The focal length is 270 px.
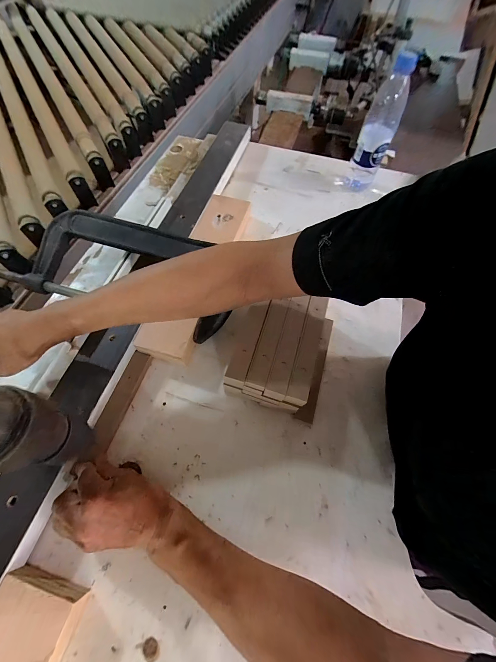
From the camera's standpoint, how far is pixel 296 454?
367 mm

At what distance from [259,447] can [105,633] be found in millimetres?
250

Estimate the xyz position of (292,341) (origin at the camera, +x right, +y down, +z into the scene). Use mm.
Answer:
(60, 14, 361)

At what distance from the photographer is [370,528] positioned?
1.096 feet

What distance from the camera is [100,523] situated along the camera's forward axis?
26.5 centimetres

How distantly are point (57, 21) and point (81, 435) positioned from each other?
9.018ft

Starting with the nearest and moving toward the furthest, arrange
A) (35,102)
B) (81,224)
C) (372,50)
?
(81,224) → (35,102) → (372,50)

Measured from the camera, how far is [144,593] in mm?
302

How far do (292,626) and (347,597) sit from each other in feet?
0.41

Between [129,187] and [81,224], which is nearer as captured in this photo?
[81,224]

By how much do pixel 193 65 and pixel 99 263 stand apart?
168.9 cm

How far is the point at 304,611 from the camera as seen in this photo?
229mm

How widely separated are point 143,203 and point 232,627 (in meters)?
0.74

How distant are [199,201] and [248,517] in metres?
0.59

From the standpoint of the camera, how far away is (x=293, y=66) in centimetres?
163.1

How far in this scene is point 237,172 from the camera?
66.3 cm

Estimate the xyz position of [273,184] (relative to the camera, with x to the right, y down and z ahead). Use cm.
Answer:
(6.4, -35.8, 65.2)

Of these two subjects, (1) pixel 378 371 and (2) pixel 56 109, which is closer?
(1) pixel 378 371

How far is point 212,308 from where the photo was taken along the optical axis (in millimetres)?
330

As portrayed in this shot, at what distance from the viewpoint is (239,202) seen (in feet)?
1.86

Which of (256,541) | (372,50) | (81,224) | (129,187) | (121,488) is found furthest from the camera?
(372,50)

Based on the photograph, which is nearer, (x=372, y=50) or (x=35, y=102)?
(x=35, y=102)

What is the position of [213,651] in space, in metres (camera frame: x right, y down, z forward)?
(-0.036, 0.340, 0.282)
